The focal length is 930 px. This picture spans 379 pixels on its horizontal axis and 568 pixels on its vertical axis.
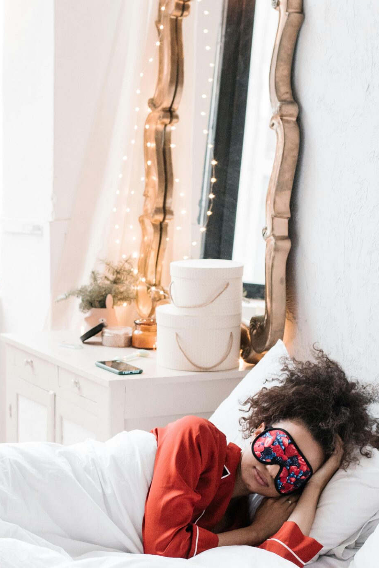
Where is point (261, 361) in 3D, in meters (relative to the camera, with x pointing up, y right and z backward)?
(-0.21, 0.19, -2.51)

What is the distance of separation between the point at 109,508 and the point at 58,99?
1887mm

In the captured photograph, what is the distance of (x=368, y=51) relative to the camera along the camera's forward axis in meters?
2.31

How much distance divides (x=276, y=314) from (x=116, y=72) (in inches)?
49.6

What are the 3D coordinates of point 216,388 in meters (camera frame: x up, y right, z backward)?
(-0.30, 0.08, -2.71)

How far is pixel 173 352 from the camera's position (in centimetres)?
270

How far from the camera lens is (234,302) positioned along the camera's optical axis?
2696 millimetres

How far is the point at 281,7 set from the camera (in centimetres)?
259

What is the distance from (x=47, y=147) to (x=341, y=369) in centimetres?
167

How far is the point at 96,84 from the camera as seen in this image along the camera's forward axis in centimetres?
349

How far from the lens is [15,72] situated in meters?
3.73

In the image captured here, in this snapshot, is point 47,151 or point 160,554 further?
point 47,151

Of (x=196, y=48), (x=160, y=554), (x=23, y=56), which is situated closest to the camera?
(x=160, y=554)

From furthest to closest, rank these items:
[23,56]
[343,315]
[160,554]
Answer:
[23,56] > [343,315] > [160,554]

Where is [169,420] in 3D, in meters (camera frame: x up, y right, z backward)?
(-0.39, -0.06, -2.66)

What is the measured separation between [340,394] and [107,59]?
1.91 m

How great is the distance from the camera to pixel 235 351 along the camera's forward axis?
2.72 meters

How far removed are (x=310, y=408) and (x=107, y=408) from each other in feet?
2.41

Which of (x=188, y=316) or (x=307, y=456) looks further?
(x=188, y=316)

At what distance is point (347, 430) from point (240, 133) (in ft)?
3.77

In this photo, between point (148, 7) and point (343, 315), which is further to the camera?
point (148, 7)

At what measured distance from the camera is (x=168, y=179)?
3.20 meters

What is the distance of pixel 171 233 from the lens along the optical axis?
323cm
